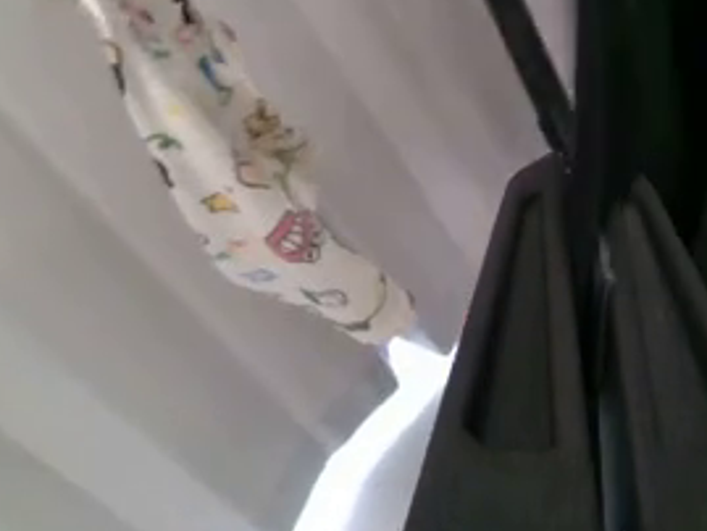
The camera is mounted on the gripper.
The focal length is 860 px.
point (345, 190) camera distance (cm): 116
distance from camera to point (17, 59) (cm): 94
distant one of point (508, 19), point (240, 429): point (240, 429)
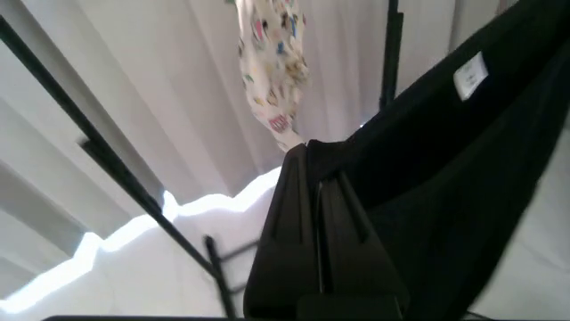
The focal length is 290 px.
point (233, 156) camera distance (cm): 112
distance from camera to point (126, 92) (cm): 86
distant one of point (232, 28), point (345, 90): point (345, 90)
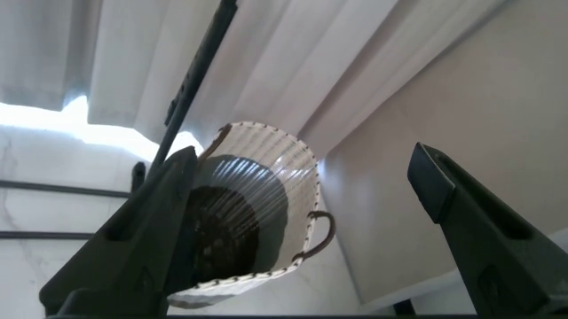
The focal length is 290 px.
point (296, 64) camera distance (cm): 90
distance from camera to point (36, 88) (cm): 80
